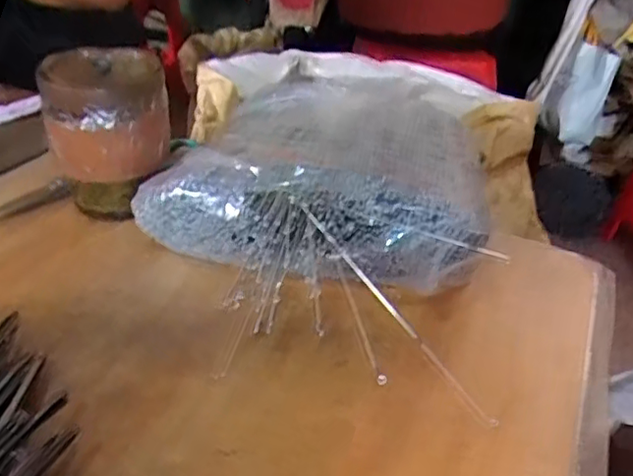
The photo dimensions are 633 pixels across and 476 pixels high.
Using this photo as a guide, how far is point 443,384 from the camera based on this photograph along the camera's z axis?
32.1 cm

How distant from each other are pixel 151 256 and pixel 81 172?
0.078m

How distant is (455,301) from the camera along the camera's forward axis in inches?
15.42

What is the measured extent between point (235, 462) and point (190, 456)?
2.2 centimetres

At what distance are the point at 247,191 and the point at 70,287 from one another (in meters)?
0.134

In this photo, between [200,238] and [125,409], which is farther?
[200,238]

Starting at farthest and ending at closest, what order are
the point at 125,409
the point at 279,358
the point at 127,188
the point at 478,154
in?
the point at 478,154
the point at 127,188
the point at 279,358
the point at 125,409

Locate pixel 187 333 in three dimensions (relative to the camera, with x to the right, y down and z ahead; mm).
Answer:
(-77, 57, 363)

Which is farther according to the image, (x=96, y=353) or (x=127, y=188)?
(x=127, y=188)

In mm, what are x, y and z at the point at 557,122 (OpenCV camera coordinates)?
(784, -375, 1965)

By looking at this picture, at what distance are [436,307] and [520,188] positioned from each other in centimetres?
20.4

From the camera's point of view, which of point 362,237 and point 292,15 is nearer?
point 362,237

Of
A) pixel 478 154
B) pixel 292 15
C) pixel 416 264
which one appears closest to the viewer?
pixel 416 264

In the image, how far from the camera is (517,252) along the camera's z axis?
43.9cm

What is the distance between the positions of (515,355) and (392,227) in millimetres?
110

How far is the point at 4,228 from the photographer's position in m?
0.449

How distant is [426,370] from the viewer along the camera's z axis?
0.323 meters

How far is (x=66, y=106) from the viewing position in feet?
1.339

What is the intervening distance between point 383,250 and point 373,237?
0.038ft

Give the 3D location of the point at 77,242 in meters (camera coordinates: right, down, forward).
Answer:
(-0.176, 0.003, 0.444)

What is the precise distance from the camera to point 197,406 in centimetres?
31.3

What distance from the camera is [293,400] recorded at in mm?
326

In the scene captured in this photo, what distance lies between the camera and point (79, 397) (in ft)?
1.033
